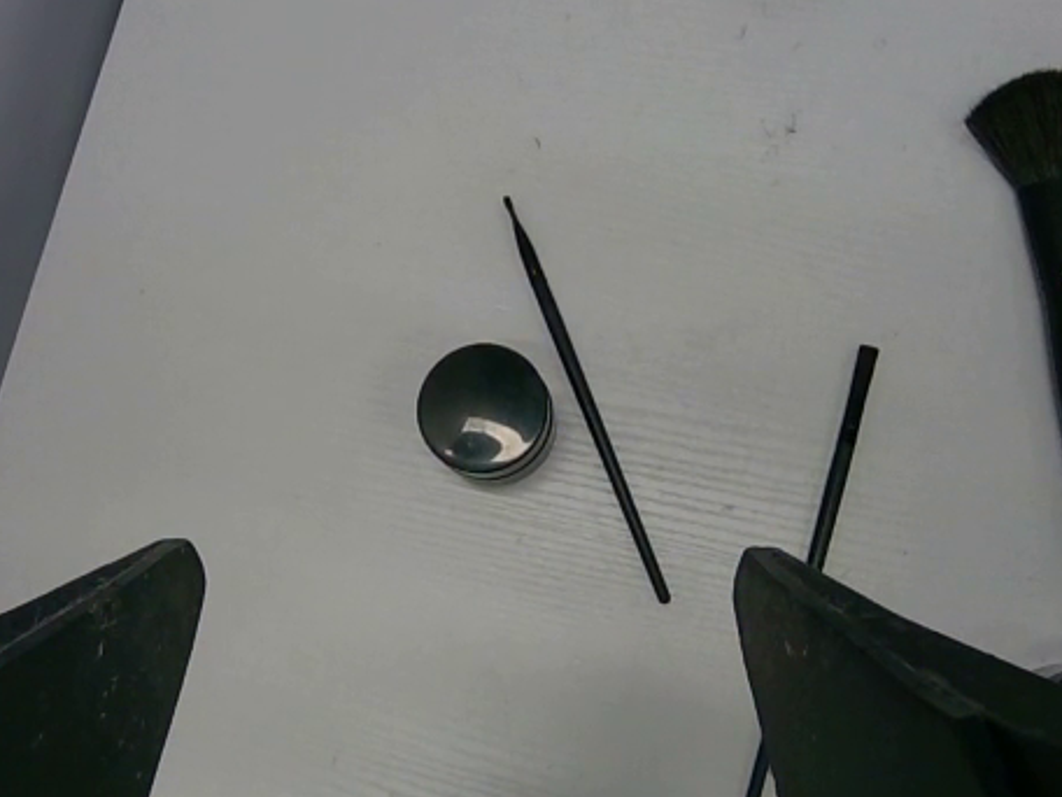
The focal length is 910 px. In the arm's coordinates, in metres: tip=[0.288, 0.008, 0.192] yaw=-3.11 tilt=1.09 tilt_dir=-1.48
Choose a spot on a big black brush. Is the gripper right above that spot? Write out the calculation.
Big black brush: pixel (1030, 124)
Going straight down, the gripper lands at: (545, 606)
Error right in the image: about 0.172 m
Error up in the image: about 0.163 m
Image right, in the arm's axes = (cos(yaw), sin(yaw)) = (cos(-3.11), sin(-3.11)) = (-1.000, -0.032)
Image up, in the arm's axes = (-sin(yaw), cos(yaw)) = (0.032, -1.000)
Move = error right * image right + error up * image up = 0.172 * (-1.000, -0.032) + 0.163 * (0.032, -1.000) = (-0.167, -0.169) m
New position = tip + move = (0.288, 0.008) + (-0.167, -0.169) = (0.121, -0.161) m
Length of the move = sqrt((-0.167)^2 + (-0.169)^2) = 0.238 m
Lined up (within 0.02 m)? 0.238 >= 0.02, so no
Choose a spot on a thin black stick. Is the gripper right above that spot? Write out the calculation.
Thin black stick: pixel (522, 241)
Going straight down, the gripper lands at: (545, 606)
Error right in the image: about -0.007 m
Error up in the image: about 0.136 m
Image right, in the arm's axes = (cos(yaw), sin(yaw)) = (cos(-3.11), sin(-3.11)) = (-1.000, -0.032)
Image up, in the arm's axes = (-sin(yaw), cos(yaw)) = (0.032, -1.000)
Move = error right * image right + error up * image up = -0.007 * (-1.000, -0.032) + 0.136 * (0.032, -1.000) = (0.011, -0.136) m
New position = tip + move = (0.288, 0.008) + (0.011, -0.136) = (0.299, -0.128) m
Length of the move = sqrt(0.011^2 + (-0.136)^2) = 0.136 m
Lined up (within 0.02 m)? 0.136 >= 0.02, so no
